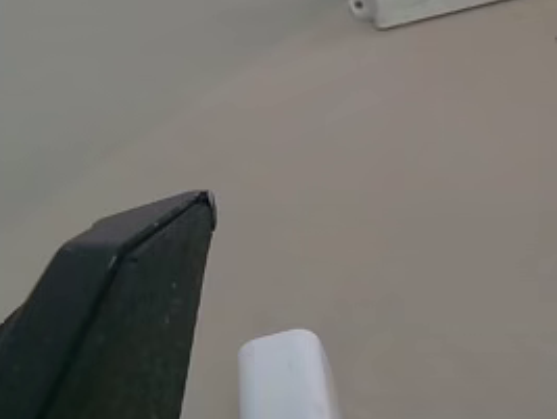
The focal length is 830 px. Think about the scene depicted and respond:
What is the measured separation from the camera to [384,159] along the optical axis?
353mm

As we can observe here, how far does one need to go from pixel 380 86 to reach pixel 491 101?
0.057 m

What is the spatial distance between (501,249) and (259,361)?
0.341 ft

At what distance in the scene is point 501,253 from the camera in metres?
0.294

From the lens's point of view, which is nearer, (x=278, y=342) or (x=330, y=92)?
(x=278, y=342)

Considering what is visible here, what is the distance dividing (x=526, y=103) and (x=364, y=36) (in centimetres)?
11.0

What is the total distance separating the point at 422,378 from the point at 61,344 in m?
0.209

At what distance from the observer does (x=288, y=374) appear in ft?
0.775

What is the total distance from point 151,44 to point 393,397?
0.960 ft

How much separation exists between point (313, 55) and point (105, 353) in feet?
1.226

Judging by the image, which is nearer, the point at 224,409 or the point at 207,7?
the point at 224,409

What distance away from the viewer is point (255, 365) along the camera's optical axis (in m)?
0.245

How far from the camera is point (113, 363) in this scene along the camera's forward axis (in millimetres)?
75

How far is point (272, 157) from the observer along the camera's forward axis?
37.5 centimetres

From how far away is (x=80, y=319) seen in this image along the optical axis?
0.072 m

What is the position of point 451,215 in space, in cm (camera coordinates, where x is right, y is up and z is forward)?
(6.7, -0.2, 31.6)

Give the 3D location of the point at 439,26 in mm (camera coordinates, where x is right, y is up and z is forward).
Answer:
(84, 97, 424)

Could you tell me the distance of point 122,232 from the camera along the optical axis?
3.39 inches

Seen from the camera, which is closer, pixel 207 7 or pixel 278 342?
pixel 278 342

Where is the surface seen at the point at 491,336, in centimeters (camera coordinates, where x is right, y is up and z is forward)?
(7.0, -4.2, 26.8)

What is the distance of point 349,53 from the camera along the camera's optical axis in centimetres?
42.4
